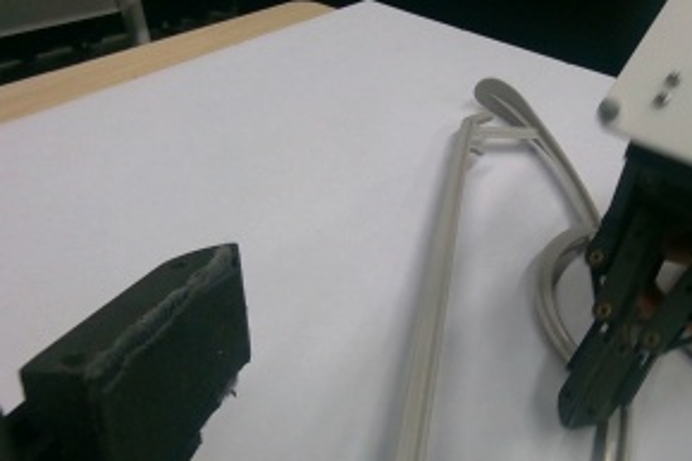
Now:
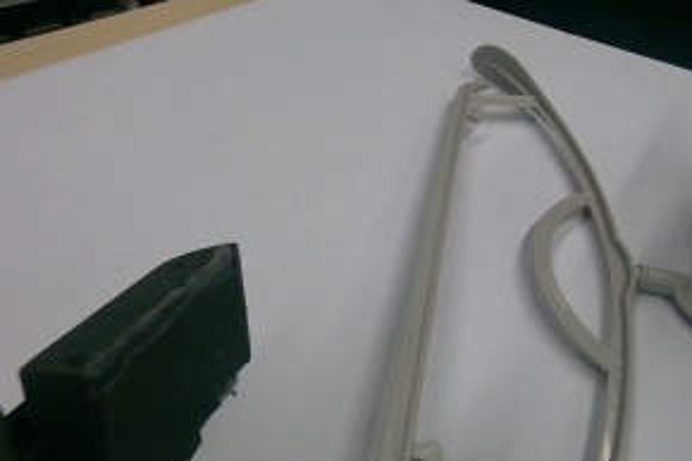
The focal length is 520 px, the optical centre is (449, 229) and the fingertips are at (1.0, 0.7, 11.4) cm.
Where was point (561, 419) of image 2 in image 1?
[564, 450]
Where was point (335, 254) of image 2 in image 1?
[341, 283]
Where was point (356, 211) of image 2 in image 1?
[363, 241]
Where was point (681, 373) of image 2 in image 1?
[679, 403]
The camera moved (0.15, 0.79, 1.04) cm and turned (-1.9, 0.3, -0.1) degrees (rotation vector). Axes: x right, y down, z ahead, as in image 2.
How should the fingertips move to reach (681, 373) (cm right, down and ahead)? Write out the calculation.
Same point in image 1: (679, 403)
Lens distortion: small
Corrected for the turn = (679, 403) rotated by (1.9, -0.3, 0.1) degrees = (673, 384)
Parallax in y = 384 - 373 = 11 px
Pixels from centre = 384 - 229 = 155 px
Depth = (focal length * move down - pixels from centre * move ahead) / parallax = (520 * 0.79 - 155 * 1.04) / 11 = (410.8 - 161.2) / 11 = 249.6 / 11 = 22.7 cm
Right of the camera = (x - centre x) * depth / focal length = (681 - 449) * 22.7 / 520 = 10.1 cm
Down from the camera = (y - centre y) * depth / focal length = (373 - 229) * 22.7 / 520 = 6.3 cm
Offset = (right, down, depth) - fingertips = (10.1, 6.3, 22.7) - (1.0, 0.7, 11.4) = (9.1, 5.6, 11.3) cm
Would closing now pinch that exact spot? no
